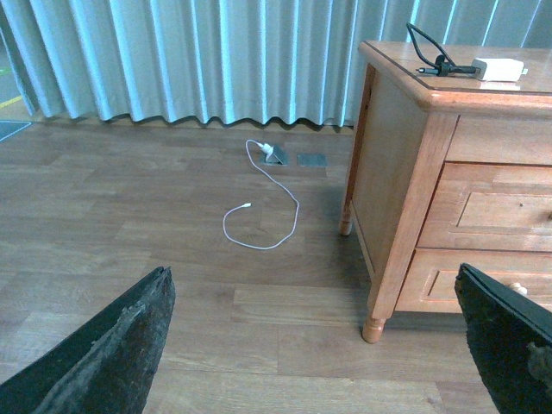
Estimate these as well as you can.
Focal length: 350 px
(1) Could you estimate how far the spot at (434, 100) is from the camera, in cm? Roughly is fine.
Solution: 40cm
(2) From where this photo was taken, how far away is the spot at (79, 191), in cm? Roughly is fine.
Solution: 116cm
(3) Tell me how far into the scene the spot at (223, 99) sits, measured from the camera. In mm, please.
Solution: 1612mm
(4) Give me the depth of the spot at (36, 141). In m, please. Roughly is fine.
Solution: 1.49m
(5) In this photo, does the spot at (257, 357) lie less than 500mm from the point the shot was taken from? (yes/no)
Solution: no
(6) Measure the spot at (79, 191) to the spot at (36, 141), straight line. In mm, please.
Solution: 563mm
